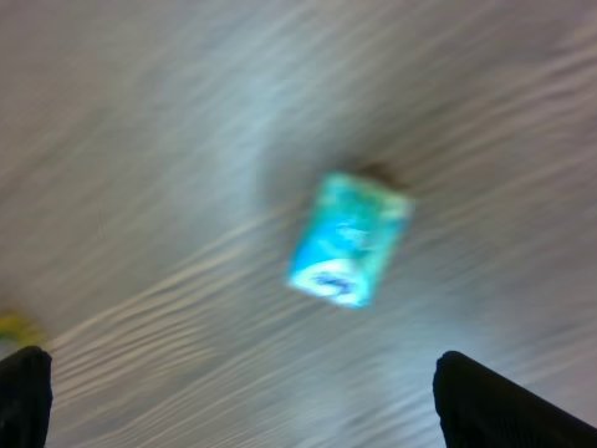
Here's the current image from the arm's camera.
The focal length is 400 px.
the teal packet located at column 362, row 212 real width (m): 0.048
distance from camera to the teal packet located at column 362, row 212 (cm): 21.8
